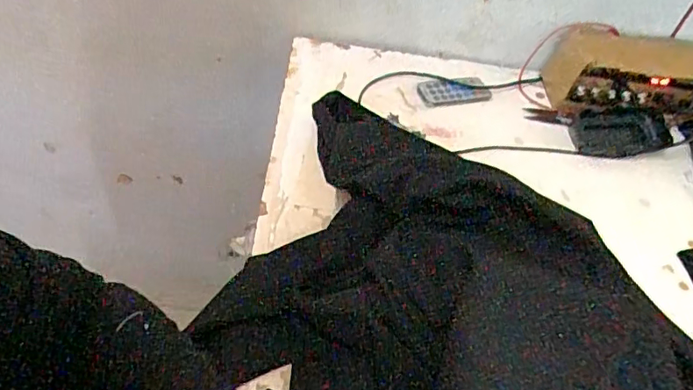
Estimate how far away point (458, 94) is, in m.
0.615
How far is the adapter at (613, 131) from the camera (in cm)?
58.2
